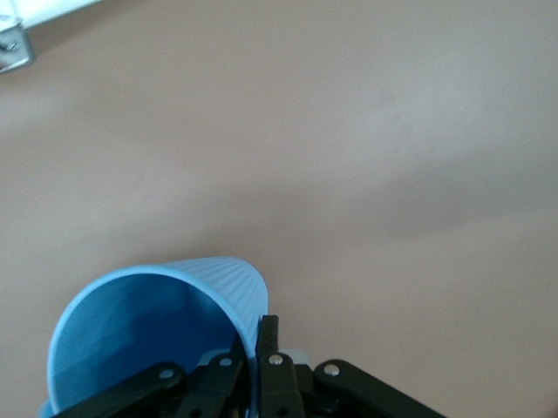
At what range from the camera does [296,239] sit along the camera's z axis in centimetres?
41.0

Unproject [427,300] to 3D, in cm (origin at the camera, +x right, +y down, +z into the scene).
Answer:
(17.6, 10.8, 40.4)

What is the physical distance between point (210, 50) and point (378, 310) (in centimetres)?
36.7

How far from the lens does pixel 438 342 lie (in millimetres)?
411

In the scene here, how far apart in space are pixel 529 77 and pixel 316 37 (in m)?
0.233

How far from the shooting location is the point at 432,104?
0.372 m

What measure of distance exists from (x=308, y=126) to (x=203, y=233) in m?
0.182

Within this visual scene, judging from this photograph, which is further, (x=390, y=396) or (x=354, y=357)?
(x=354, y=357)

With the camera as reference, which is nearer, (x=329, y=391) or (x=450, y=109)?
(x=329, y=391)

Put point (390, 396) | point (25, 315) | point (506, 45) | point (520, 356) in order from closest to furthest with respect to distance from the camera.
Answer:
point (390, 396) → point (506, 45) → point (520, 356) → point (25, 315)

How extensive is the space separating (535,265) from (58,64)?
1.991ft

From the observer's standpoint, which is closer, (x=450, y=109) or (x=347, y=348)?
(x=450, y=109)

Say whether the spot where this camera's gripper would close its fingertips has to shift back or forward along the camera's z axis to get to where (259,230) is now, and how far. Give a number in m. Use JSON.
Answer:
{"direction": "forward", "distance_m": 0.249}

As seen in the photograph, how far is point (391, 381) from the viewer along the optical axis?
1.389 feet

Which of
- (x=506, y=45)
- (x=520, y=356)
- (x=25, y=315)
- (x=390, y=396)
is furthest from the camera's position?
(x=25, y=315)

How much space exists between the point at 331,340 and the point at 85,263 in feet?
1.107

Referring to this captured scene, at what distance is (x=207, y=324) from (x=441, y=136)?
1.042 feet

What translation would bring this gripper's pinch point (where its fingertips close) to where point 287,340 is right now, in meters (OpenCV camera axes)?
(0.019, 0.108, 0.269)

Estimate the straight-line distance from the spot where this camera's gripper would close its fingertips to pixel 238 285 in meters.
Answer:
0.113

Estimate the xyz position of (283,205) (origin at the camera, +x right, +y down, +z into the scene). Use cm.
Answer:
(0.3, -0.5, 40.5)

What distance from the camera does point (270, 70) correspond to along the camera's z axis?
382 mm

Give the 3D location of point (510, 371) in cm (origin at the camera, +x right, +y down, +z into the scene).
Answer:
(27.9, 19.7, 40.7)

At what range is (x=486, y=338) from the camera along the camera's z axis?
0.404 meters

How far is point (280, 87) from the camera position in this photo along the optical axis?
15.12 inches

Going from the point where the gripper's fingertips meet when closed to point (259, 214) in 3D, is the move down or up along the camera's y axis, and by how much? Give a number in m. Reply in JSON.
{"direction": "up", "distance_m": 0.055}

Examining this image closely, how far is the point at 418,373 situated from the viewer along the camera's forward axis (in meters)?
0.420

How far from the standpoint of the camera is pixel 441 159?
1.244 ft
